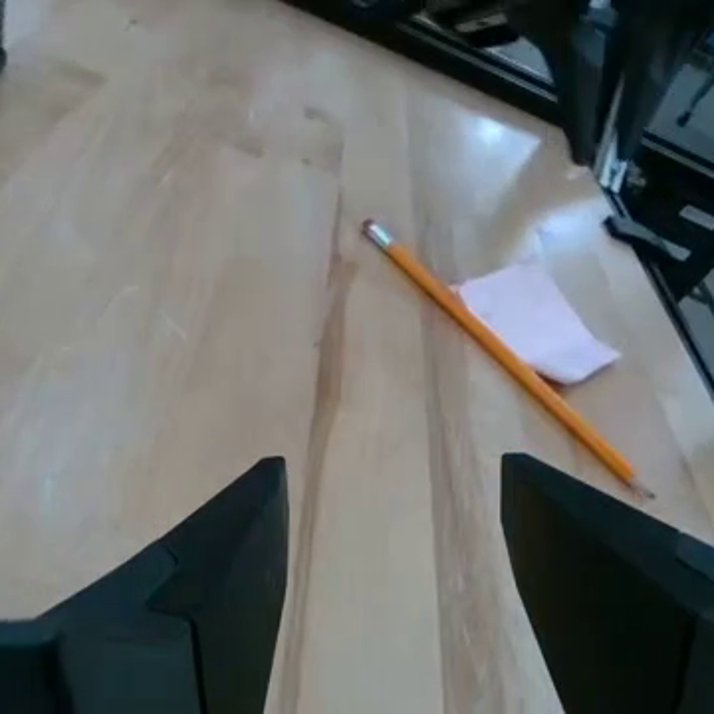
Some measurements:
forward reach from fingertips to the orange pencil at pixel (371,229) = 23.9cm
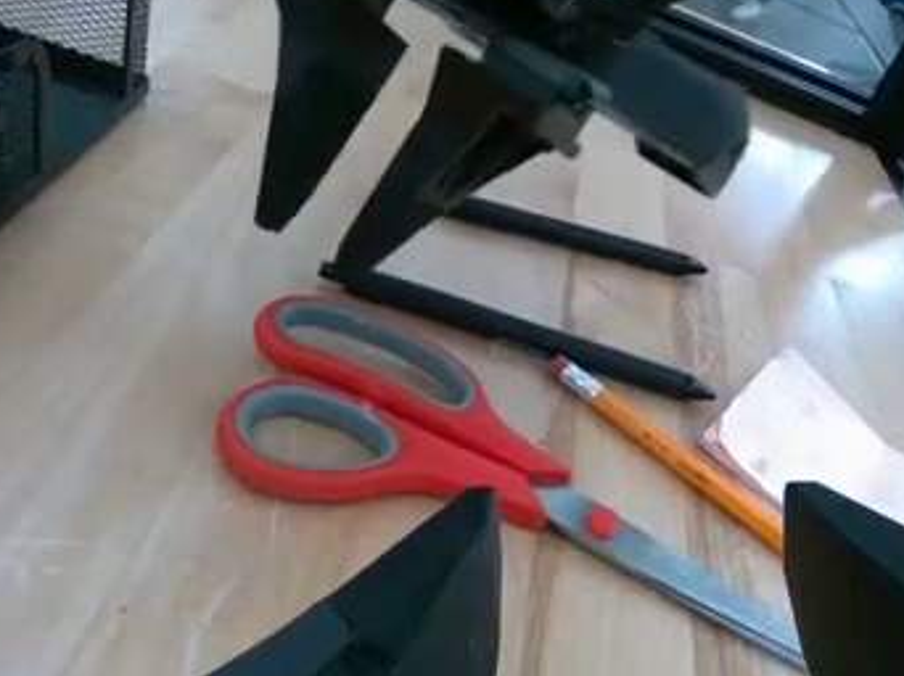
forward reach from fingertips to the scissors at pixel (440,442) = 12.0cm
